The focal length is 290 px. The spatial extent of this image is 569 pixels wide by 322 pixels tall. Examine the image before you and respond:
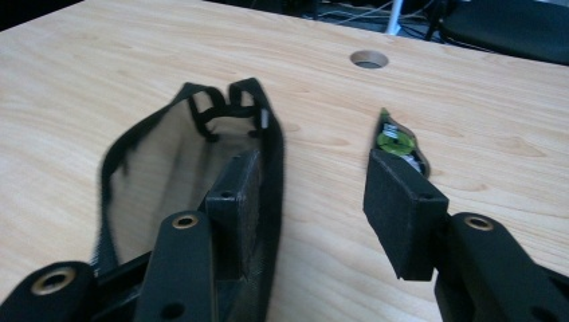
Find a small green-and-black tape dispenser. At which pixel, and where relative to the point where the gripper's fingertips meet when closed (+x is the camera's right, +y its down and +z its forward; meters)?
(397, 142), offset (0.090, -0.022, 0.140)

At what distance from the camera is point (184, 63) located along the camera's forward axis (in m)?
0.384

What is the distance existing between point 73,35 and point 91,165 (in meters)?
0.316

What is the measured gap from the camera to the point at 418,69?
0.363 metres

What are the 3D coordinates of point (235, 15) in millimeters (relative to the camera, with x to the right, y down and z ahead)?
(-82, -245, 490)

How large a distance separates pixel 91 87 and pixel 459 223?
404 millimetres

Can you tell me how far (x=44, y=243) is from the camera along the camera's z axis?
0.210 metres

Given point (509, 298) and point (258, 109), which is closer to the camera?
point (509, 298)

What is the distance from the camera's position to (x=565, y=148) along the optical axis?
10.41 inches

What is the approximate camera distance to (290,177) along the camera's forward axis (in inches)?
9.74

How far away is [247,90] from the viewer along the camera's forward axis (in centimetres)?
23.8

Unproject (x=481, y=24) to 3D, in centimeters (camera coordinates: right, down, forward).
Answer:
(54.3, -37.4, 79.7)

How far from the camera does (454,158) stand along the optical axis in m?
0.258

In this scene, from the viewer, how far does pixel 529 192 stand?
232 millimetres

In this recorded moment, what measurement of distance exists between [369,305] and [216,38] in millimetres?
403

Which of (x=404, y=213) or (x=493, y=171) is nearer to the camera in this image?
(x=404, y=213)

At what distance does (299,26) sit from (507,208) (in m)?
0.372

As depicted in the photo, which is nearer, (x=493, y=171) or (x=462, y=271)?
(x=462, y=271)
